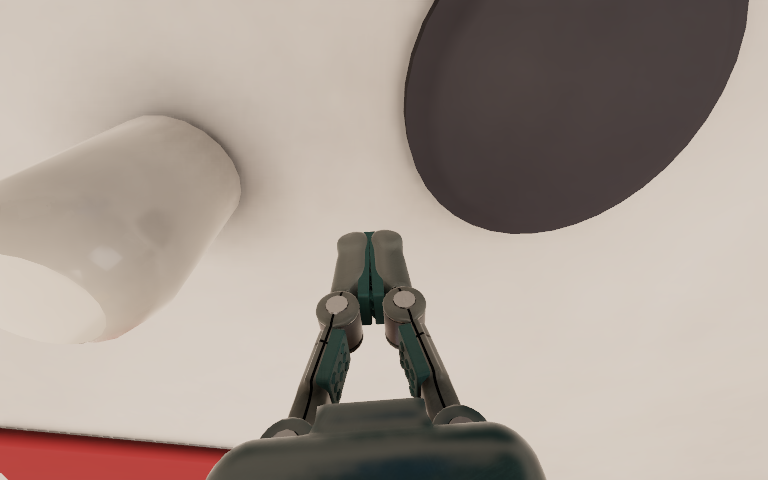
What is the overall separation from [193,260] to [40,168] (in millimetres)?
53

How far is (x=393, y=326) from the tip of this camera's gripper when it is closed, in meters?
0.03

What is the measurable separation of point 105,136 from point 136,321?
0.07 m

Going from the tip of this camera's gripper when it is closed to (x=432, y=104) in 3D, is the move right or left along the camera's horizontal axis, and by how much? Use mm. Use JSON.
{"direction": "right", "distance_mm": 26}

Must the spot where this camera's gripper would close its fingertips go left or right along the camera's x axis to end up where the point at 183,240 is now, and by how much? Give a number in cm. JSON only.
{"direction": "left", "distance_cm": 7.1}

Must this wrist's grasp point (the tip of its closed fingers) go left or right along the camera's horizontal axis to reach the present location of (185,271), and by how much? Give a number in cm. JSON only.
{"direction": "left", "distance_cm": 7.3}

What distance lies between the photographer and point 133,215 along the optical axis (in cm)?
10.3

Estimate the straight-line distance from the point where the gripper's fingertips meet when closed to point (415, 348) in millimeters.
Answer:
45

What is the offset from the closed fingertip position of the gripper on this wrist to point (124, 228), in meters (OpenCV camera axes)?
(-0.077, -0.013, -0.020)

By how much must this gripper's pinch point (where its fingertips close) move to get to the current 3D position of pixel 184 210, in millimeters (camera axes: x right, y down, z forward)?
(-73, -20, 3)

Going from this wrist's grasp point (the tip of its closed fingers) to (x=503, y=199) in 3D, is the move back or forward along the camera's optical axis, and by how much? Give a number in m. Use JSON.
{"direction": "forward", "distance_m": 0.043}

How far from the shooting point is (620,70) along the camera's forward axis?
12.9cm

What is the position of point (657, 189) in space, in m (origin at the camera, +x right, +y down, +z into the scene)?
(0.162, -0.030, 0.187)

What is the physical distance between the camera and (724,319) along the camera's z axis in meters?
0.26

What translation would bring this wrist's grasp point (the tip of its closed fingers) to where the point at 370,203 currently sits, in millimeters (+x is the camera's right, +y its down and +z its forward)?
(-3, -31, 67)

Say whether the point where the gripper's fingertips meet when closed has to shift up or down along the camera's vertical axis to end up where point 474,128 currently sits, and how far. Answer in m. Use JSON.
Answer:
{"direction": "up", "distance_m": 0.059}

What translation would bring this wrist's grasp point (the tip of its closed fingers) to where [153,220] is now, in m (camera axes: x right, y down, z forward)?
(-0.075, -0.016, -0.011)

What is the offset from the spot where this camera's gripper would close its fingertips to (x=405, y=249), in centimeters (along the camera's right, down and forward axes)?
(1.9, -0.3, 8.8)

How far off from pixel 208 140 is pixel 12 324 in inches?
3.87

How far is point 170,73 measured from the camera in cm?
14.4
